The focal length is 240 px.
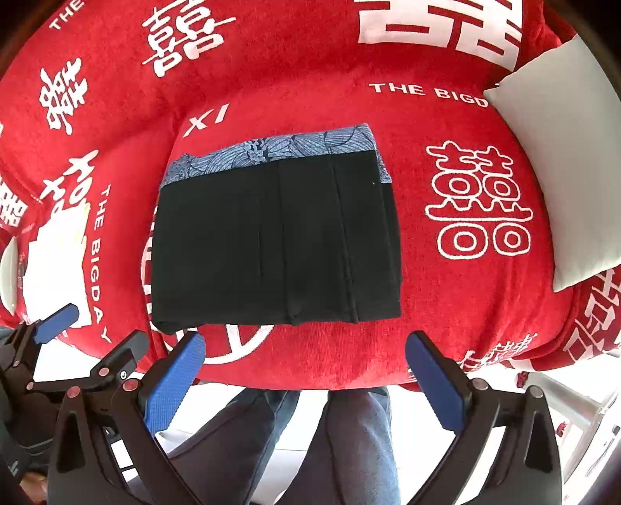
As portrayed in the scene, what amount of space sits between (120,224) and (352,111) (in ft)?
1.497

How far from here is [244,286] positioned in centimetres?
22.3

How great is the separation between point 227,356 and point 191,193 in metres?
0.215

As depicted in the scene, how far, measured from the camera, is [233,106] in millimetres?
343

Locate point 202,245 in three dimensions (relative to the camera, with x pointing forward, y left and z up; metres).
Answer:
(0.234, 0.108, 0.020)

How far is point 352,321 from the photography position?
0.660 ft

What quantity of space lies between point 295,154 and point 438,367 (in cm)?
21.4

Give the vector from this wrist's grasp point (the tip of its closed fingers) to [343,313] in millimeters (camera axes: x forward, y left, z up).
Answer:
(71, -32, -4)

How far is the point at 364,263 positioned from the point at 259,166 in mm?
142

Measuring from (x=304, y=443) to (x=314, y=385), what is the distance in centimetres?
74.3

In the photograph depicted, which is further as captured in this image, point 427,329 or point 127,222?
point 127,222

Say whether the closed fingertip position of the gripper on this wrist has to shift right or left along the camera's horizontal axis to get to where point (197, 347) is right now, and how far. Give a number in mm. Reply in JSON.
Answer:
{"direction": "left", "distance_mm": 55}

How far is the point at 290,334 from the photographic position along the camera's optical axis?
27.7cm

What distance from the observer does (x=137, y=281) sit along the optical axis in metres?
0.341

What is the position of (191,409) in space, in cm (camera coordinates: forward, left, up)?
(95.1, 57.9, -73.2)

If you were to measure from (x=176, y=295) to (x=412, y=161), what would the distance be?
32.9 centimetres

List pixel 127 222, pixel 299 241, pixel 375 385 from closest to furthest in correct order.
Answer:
1. pixel 299 241
2. pixel 375 385
3. pixel 127 222

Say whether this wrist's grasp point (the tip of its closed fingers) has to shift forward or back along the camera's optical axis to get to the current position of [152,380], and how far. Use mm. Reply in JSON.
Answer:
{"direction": "back", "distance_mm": 60}

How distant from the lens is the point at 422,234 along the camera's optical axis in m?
0.256

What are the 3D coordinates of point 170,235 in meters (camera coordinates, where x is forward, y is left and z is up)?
(0.239, 0.153, 0.033)

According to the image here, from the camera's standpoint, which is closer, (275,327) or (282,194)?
(282,194)

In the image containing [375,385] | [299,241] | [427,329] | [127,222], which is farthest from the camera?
[127,222]

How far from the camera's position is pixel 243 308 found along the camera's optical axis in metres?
0.220

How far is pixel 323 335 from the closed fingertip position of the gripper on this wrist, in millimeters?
150

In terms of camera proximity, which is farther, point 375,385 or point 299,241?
point 375,385

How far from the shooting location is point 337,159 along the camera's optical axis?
0.212 metres

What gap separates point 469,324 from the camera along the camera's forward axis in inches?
9.73
